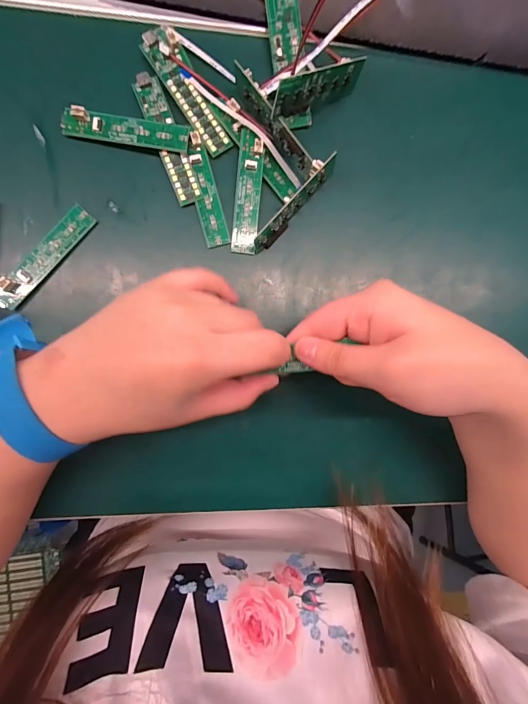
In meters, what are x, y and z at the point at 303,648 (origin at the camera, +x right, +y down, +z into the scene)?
(0.020, 0.151, 0.164)

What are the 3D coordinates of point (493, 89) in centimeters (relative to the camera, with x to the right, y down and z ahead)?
(17.6, -20.1, 24.7)

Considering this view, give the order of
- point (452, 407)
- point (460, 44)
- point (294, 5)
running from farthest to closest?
point (460, 44) → point (294, 5) → point (452, 407)

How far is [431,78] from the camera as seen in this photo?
0.798 ft

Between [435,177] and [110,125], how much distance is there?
0.239 m

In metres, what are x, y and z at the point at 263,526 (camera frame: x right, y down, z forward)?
(-0.001, 0.143, 0.264)

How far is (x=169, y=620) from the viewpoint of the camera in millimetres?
162

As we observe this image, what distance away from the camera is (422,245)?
0.250 m

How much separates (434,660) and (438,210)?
282 mm

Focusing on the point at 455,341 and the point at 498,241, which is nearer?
the point at 455,341

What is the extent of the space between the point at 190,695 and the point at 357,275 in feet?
0.833

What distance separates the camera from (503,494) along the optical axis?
209 millimetres

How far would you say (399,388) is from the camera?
0.509ft

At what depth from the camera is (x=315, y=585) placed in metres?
0.185

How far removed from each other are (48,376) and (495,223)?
32.2 cm

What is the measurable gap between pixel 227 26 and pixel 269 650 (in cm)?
38.4

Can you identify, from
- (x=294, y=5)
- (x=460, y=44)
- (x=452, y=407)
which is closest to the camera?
(x=452, y=407)

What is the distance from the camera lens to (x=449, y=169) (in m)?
0.250

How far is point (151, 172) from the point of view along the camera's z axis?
223mm

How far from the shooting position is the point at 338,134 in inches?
9.46

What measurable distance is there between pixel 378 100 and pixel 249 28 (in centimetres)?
10.5

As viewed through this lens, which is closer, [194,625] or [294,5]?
[194,625]
